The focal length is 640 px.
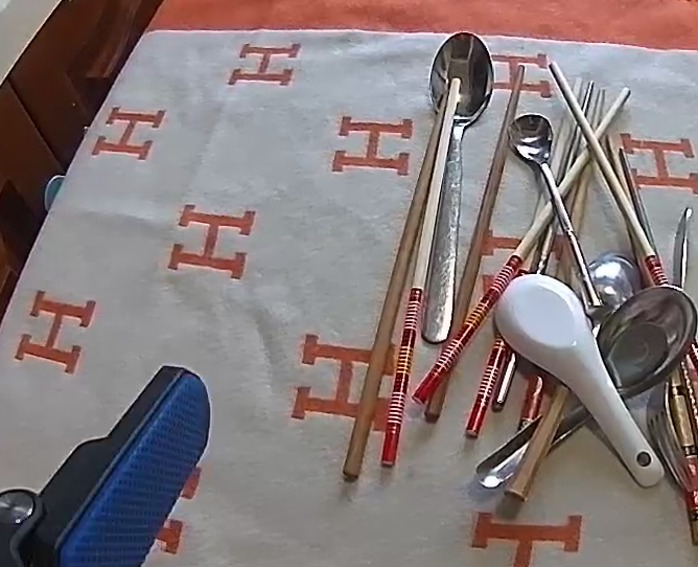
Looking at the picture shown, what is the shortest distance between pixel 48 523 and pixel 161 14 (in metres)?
0.492

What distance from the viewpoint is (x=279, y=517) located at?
28.2 cm

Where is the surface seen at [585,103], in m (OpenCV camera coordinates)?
(0.147, -0.112, 0.372)

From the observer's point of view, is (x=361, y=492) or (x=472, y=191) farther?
(x=472, y=191)

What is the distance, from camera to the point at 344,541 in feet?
0.894

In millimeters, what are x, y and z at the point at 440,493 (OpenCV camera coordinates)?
(38, 95, 277)

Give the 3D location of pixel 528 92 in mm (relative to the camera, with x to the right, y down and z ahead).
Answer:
(114, -122, 388)

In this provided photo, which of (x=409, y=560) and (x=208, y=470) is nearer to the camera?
(x=409, y=560)

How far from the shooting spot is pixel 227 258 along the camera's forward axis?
35.6cm

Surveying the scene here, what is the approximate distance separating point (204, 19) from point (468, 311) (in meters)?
0.321

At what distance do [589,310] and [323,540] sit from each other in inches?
6.61

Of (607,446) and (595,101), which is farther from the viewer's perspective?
(595,101)

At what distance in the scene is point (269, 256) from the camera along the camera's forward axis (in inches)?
13.91

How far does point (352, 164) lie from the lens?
37.7cm

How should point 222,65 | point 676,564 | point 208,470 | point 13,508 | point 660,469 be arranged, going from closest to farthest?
1. point 13,508
2. point 676,564
3. point 660,469
4. point 208,470
5. point 222,65

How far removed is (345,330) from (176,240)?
0.386 feet

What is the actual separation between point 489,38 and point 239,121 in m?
0.182

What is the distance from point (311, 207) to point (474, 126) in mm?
112

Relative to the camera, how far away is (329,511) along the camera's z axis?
0.920 ft

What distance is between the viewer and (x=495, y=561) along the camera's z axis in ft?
0.845

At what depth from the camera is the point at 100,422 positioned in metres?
0.316

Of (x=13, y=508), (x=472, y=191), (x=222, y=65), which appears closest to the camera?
(x=13, y=508)

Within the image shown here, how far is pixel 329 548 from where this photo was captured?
27.2cm
